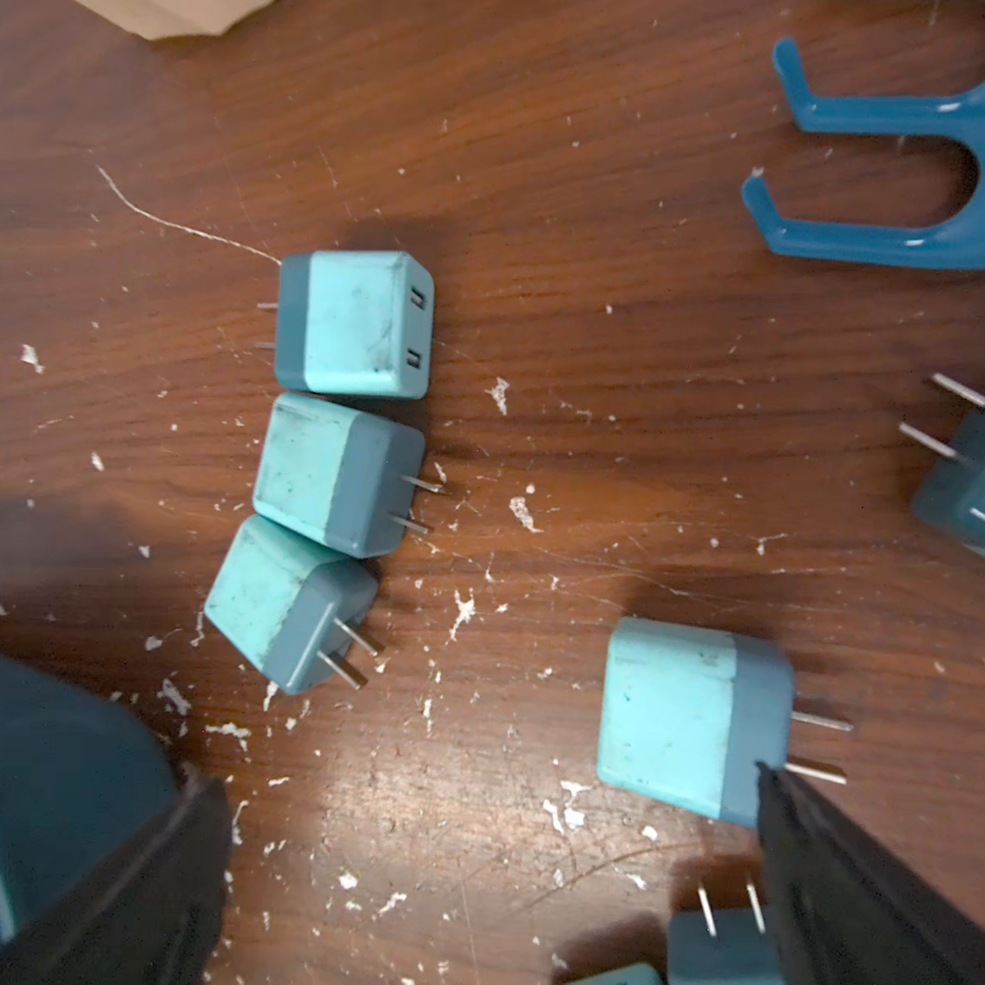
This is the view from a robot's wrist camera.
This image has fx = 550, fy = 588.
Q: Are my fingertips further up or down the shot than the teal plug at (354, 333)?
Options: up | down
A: down
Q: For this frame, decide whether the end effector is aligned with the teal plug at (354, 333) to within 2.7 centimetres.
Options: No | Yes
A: No
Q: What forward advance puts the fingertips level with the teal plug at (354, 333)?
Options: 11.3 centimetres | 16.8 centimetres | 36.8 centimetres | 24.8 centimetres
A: 11.3 centimetres
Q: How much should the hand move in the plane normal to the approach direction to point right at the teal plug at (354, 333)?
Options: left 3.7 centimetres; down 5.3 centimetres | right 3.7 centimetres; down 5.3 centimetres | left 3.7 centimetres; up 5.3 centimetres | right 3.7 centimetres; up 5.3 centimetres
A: left 3.7 centimetres; up 5.3 centimetres
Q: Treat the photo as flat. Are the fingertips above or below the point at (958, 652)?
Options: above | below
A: below
